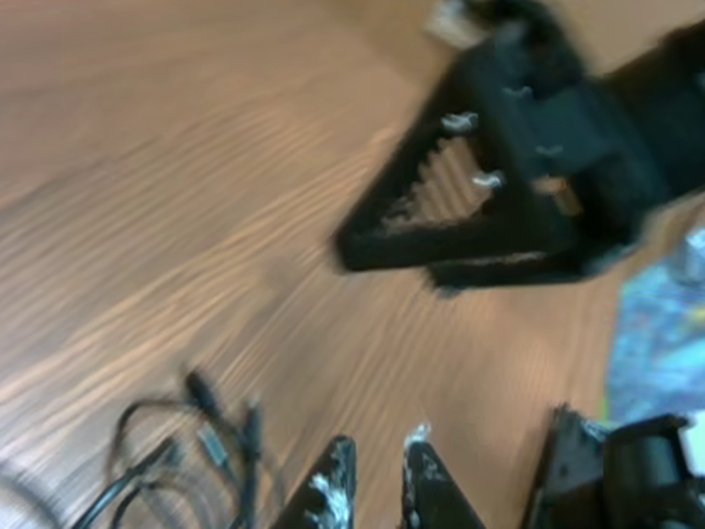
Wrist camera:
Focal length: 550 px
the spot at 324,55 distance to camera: 32 inches
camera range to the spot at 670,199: 7 inches
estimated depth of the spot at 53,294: 16 inches
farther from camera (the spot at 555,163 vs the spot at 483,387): the spot at 483,387
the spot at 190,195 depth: 20 inches
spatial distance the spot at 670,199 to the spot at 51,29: 23 inches
